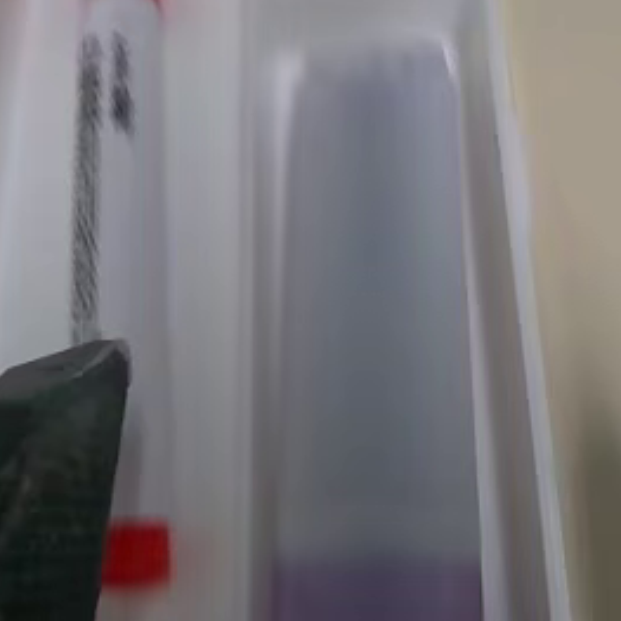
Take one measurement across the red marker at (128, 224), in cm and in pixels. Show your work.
Real span ≈ 1.4 cm
Edge pixels: (73, 226), (163, 223)
Apparent span = √((163 − 73)² + (226 − 223)²) = 90 px
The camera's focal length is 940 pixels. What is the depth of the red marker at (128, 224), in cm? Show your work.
Distance from the camera = focal length × real span ÷ apparent span = 940 × 1.4 ÷ 90 = 14.6 cm
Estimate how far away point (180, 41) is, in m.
0.158
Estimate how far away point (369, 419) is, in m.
0.130
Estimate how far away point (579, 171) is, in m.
0.146
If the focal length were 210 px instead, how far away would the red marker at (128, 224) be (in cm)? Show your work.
Distance from the camera = focal length × real span ÷ apparent span = 210 × 1.4 ÷ 90 = 3.3 cm
